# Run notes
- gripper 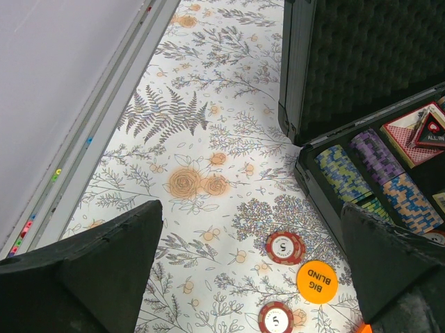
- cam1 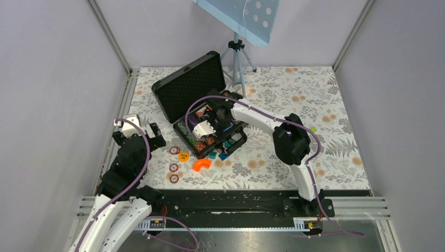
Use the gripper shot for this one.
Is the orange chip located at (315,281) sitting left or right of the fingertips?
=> Right
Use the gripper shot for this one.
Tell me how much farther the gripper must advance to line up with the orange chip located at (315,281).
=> 4.3cm
